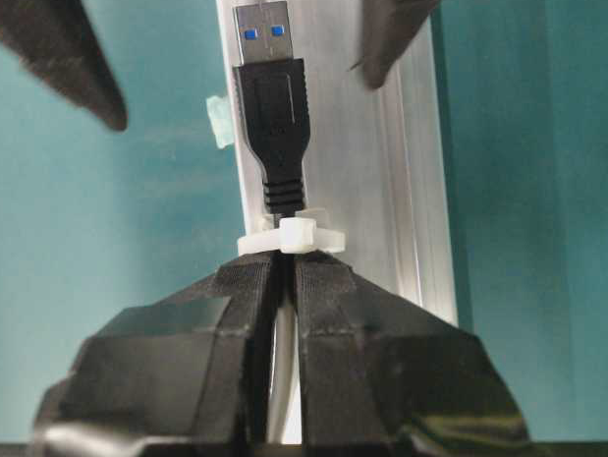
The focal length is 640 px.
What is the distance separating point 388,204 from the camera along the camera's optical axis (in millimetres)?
194

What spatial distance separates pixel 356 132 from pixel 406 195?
0.96 inches

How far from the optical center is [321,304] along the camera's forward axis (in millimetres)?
103

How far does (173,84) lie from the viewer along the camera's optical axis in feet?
0.69

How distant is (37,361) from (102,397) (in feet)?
0.56

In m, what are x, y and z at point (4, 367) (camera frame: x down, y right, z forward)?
(0.048, -0.105, 0.221)

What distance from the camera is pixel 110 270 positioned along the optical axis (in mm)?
218

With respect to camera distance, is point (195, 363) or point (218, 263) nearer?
point (195, 363)

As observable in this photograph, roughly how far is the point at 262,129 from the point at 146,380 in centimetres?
9.1

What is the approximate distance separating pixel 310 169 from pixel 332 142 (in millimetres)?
10

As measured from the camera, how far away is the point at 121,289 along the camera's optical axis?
0.717ft

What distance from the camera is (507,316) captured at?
0.716 ft

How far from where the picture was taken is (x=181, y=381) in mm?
71

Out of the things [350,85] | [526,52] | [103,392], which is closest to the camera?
[103,392]

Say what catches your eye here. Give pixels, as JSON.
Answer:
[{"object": "USB cable", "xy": [279, 400]}]

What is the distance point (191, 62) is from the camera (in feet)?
0.69

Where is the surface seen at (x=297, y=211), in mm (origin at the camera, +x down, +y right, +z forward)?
(-4, -2, 158)

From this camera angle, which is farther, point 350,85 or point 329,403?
point 350,85
